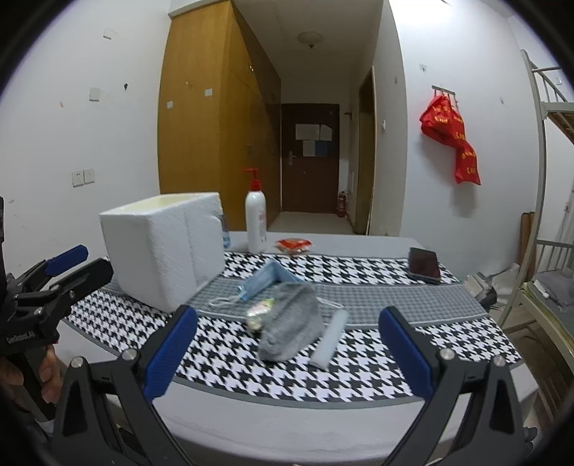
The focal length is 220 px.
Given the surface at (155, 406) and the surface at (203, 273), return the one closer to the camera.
Closer: the surface at (155, 406)

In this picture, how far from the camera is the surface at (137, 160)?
It's about 1.25 meters away.

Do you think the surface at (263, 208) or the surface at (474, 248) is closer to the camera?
Pretty sure it's the surface at (263, 208).

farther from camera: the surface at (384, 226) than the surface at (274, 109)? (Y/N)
N.

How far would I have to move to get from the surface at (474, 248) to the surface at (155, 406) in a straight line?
Roughly 1.97 meters.

